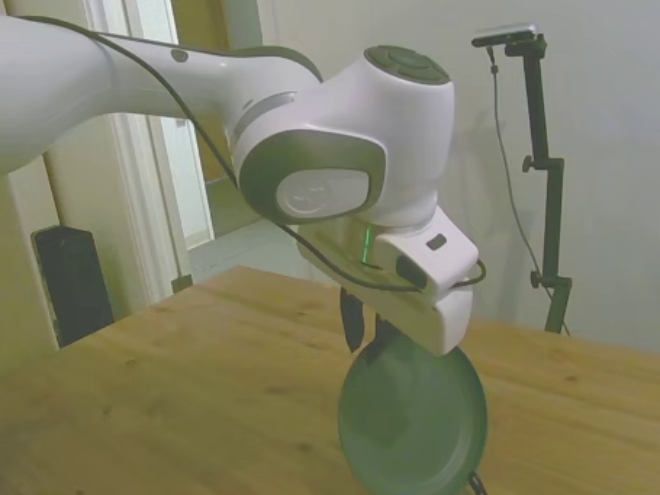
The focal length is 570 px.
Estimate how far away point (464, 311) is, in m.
0.50
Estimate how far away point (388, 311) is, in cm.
54.7
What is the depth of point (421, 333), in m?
0.52
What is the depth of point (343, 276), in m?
0.58
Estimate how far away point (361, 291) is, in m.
0.56
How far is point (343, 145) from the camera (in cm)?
40.9
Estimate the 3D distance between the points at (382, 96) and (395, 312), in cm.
22.4
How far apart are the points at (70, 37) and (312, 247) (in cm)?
30.7
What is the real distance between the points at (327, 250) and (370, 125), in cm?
19.7
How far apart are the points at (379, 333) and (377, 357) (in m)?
0.04
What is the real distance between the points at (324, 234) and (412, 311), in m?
0.12
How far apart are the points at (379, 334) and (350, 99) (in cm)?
27.4
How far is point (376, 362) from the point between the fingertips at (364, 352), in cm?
2.6
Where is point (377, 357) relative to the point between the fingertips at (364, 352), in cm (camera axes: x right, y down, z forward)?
1.1, -0.2, -3.2
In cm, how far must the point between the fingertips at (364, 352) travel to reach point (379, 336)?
6.0
